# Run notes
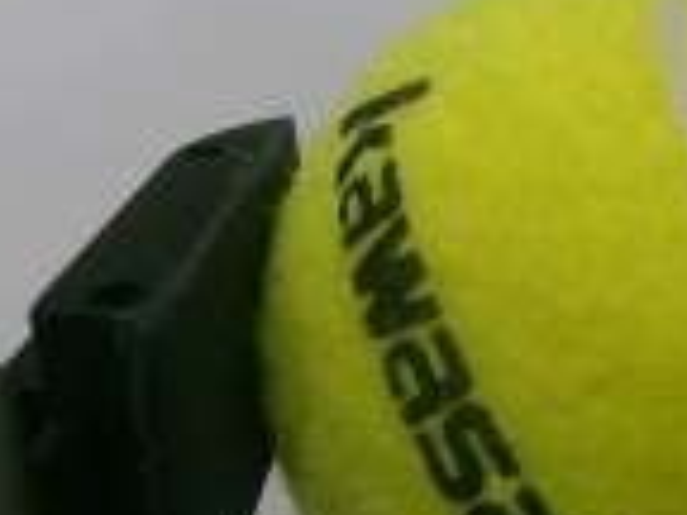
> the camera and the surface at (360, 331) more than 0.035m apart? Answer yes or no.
yes
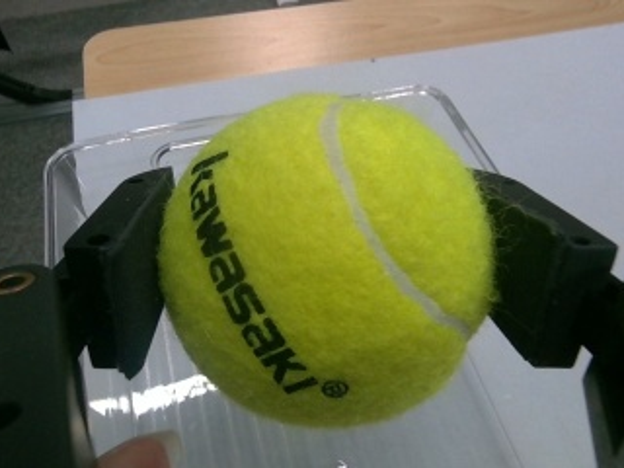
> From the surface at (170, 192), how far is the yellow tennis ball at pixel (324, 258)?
Straight line: 0.050m.
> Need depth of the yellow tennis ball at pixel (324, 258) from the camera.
Depth: 0.072m.
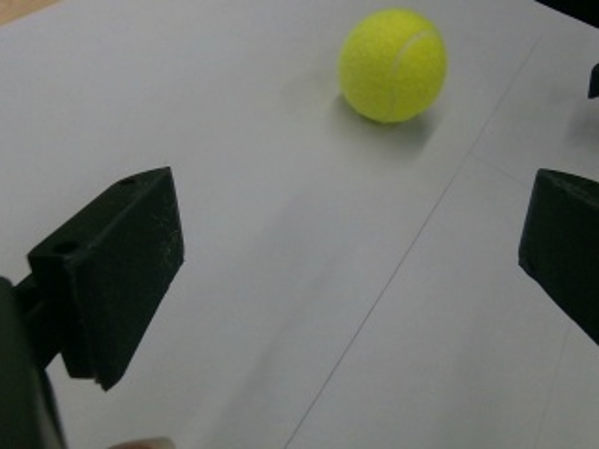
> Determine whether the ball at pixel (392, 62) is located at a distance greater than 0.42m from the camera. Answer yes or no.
no
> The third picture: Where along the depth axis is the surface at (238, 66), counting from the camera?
The depth is 0.285m.
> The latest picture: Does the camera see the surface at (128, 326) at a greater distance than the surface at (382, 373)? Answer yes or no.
no
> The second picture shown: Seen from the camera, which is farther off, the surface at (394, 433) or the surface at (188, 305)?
The surface at (394, 433) is further away.
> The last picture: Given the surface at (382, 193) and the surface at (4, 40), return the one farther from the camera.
My answer is the surface at (4, 40).
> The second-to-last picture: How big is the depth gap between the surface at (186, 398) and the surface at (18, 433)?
The surface at (186, 398) sits 0.130m further back.
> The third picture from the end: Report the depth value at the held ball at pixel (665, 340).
The held ball at pixel (665, 340) sits about 0.068m away.
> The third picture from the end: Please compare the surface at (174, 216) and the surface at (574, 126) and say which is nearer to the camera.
That's the surface at (574, 126).
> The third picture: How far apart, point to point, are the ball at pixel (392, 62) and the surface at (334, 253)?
~0.111m
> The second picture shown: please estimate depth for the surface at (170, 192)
Maybe 0.102m.
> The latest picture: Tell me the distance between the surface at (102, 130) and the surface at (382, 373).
It's about 0.204m.
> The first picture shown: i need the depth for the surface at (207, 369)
It's roughly 0.088m from the lens.
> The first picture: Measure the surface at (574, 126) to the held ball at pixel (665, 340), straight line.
Close to 0.017m.
